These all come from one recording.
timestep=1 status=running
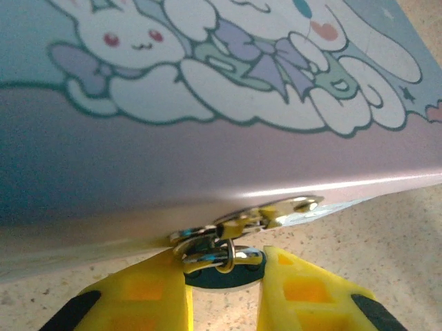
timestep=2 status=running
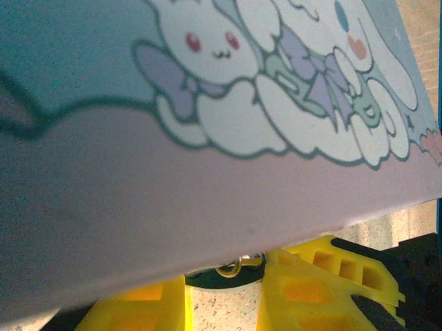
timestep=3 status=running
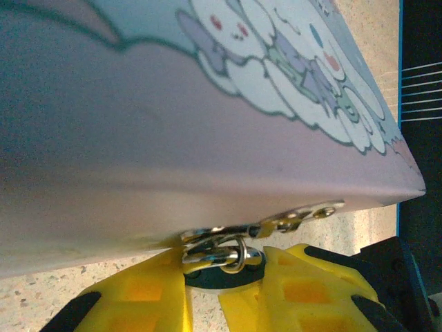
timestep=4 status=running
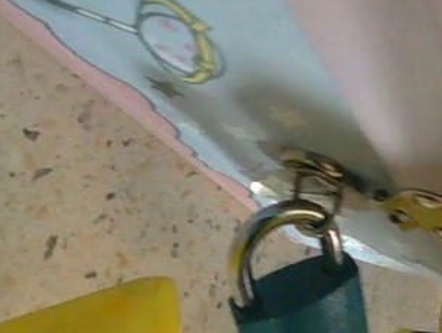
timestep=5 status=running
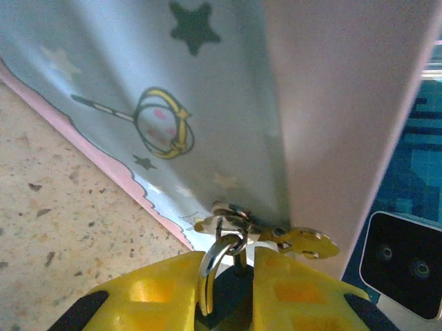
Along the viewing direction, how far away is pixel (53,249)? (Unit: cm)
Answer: 8 cm
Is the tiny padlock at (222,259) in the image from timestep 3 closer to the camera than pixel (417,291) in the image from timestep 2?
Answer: yes
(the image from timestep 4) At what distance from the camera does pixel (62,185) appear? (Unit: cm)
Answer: 11 cm
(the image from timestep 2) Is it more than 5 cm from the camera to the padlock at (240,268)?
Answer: yes
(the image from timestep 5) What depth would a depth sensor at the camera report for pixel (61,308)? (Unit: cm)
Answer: 8 cm
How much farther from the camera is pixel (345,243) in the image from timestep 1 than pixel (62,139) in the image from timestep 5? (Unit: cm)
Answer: 12 cm
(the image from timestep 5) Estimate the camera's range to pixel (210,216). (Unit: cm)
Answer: 9 cm
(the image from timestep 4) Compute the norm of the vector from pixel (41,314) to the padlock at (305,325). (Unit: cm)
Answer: 5 cm
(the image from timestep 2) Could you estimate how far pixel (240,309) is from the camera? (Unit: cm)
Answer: 18 cm
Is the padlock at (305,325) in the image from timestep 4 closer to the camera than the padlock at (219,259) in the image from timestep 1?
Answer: no
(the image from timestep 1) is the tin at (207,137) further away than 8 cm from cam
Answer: no
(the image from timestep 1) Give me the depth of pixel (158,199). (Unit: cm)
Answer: 4 cm
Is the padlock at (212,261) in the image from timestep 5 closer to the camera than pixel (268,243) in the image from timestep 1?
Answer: yes
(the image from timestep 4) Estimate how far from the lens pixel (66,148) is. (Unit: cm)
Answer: 11 cm
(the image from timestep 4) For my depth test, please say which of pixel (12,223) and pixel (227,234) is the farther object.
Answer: pixel (227,234)
